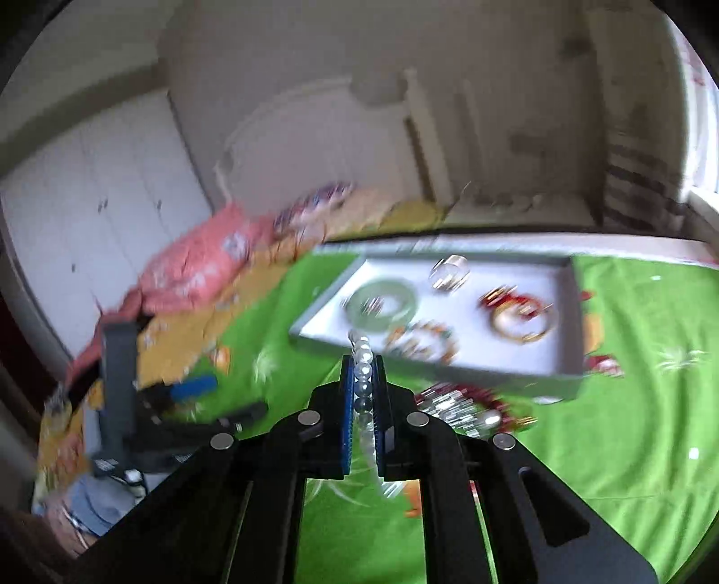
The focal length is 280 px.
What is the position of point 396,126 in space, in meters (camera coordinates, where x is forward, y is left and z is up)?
(0.949, -0.139, 0.684)

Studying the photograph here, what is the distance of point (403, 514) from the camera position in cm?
14.0

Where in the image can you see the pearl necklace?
[362,360]

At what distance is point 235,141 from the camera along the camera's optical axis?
4.574ft

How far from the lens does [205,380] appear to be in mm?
266

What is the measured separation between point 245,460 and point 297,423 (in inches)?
0.80

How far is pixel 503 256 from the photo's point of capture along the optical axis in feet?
0.974

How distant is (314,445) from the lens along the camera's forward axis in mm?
72

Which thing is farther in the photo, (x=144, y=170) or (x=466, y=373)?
(x=144, y=170)

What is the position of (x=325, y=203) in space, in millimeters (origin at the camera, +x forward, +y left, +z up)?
(1010, 140, 357)

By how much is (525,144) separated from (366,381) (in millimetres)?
1066

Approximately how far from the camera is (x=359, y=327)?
0.303 metres

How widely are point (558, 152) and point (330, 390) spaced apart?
1.101m

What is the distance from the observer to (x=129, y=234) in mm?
1517

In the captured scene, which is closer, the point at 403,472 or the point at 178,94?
the point at 403,472

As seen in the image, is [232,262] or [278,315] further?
[232,262]

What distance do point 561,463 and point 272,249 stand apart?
113.6cm

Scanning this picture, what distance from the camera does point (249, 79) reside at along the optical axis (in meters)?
1.107
